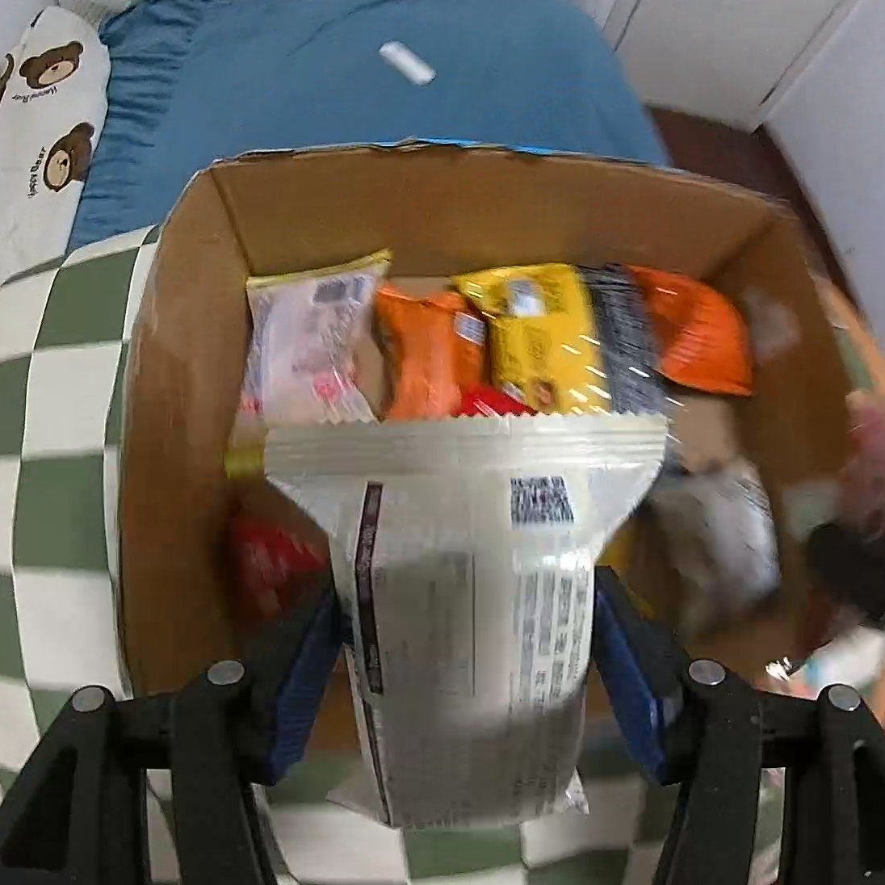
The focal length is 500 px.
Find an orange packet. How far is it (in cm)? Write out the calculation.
Position in the image: (433, 335)
Opposite edges: (386, 352), (484, 347)
Size in the image = √((484 - 386)² + (352 - 347)²) = 98 px
Real size ≈ 5.5 cm
Distance from the camera = focal length × real size / size in the image = 500 × 5.5 / 98 = 28.1 cm
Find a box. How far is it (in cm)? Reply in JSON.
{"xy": [450, 207], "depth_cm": 23.3}
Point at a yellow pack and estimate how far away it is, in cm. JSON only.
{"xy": [536, 310], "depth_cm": 27.5}
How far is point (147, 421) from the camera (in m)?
0.172
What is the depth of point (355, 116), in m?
0.772
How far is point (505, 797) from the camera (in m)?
0.096
